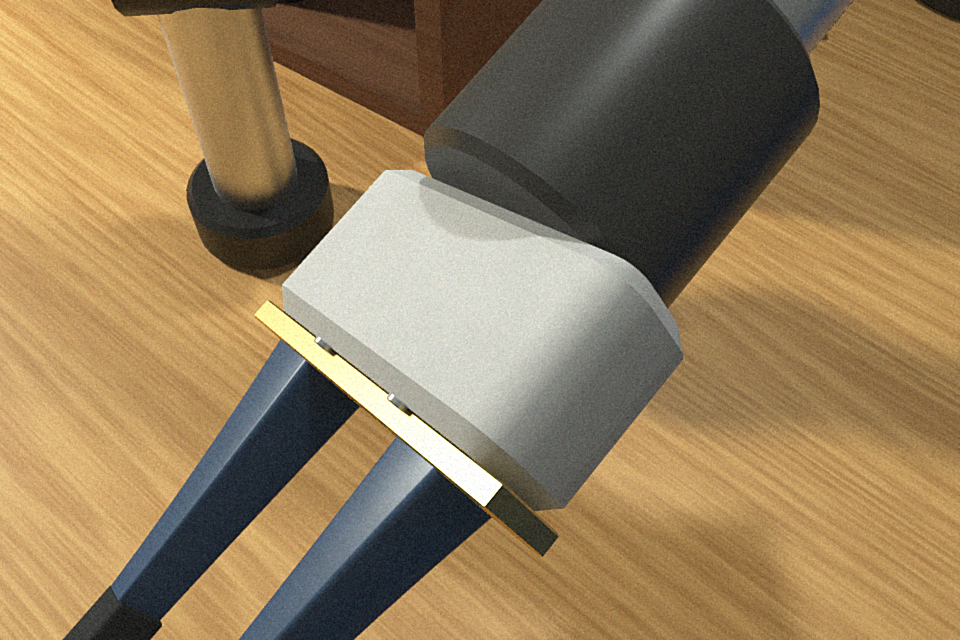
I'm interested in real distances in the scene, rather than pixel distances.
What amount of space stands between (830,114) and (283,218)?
1.166 feet

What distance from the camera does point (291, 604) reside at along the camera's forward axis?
189 mm

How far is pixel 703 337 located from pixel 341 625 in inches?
14.28

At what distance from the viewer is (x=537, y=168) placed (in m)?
0.196

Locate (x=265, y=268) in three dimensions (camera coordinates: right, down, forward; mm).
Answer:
(-121, -29, 540)

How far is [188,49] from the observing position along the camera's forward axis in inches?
17.15

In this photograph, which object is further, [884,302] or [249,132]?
[884,302]

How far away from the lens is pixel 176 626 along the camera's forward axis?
0.430 m

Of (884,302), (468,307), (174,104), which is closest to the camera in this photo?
(468,307)

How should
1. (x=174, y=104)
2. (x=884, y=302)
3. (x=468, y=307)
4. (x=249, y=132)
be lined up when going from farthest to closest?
(x=174, y=104) → (x=884, y=302) → (x=249, y=132) → (x=468, y=307)

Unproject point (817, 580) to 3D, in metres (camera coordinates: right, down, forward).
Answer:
(0.156, 0.120, 0.443)

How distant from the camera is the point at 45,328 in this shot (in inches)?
20.56

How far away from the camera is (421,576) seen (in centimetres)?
19.8

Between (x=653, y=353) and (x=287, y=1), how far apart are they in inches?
21.20

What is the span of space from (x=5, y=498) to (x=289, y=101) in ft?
0.979

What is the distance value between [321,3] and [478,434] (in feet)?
1.778

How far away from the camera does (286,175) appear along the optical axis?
52.0cm

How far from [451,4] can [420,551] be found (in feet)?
1.293

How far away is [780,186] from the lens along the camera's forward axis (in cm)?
58.3

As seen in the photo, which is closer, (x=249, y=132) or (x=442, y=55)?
(x=249, y=132)

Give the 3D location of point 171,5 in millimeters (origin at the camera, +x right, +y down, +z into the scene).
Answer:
(-132, -134, 409)

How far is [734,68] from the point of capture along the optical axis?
203 mm
